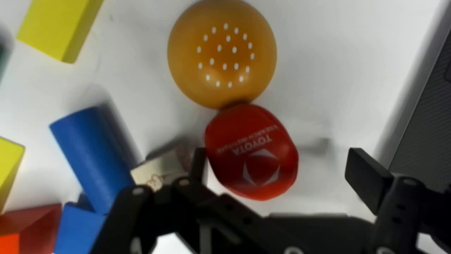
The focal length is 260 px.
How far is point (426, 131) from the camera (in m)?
0.184
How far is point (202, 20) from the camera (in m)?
0.147
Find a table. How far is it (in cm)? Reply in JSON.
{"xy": [335, 71], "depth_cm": 18.1}
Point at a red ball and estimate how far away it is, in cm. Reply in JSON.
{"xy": [252, 151], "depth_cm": 14.3}
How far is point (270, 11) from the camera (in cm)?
17.1
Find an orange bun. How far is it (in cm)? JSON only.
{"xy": [221, 53], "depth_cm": 14.8}
